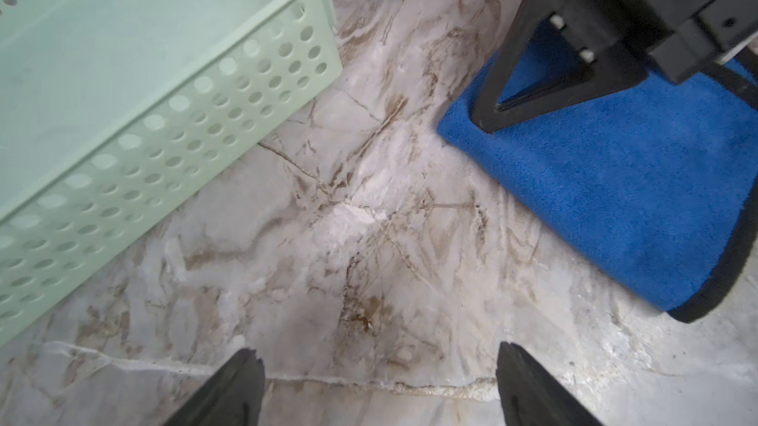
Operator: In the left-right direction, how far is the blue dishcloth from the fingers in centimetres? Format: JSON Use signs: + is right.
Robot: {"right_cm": 14.3}
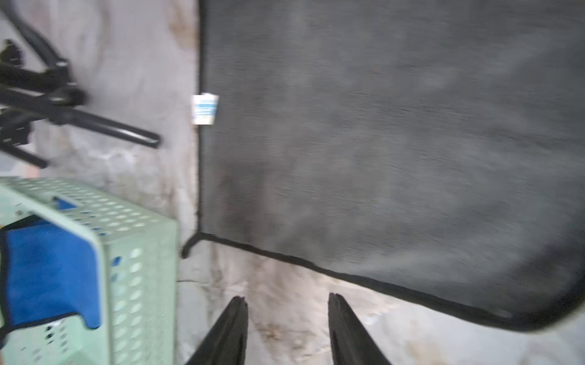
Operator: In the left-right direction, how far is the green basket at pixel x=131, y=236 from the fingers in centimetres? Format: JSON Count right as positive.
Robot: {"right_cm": -14.4}
